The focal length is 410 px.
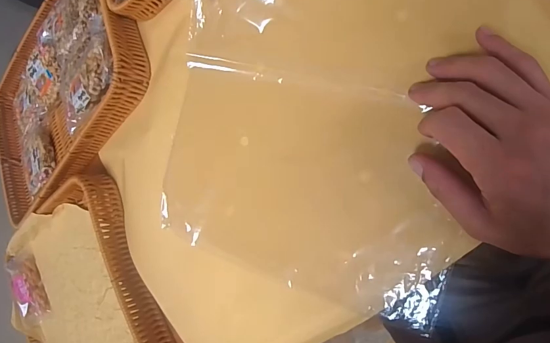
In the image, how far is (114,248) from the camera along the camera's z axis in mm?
386

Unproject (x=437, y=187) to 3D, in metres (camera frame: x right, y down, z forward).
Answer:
(0.097, 0.010, 0.229)

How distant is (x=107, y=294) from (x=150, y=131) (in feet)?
0.661

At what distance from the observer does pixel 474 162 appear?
0.611 ft

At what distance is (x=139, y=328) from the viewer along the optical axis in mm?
364

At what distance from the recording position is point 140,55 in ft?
1.276

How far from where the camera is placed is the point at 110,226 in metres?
0.396

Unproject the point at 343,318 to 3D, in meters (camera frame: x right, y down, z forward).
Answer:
(0.049, 0.113, 0.293)

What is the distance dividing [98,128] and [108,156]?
36mm

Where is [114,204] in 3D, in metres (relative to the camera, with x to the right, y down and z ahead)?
(-0.175, 0.036, 0.411)

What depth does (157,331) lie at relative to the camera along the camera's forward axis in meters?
0.377

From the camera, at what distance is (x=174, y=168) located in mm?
359

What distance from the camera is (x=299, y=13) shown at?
0.297m

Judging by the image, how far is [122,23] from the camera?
0.393 meters
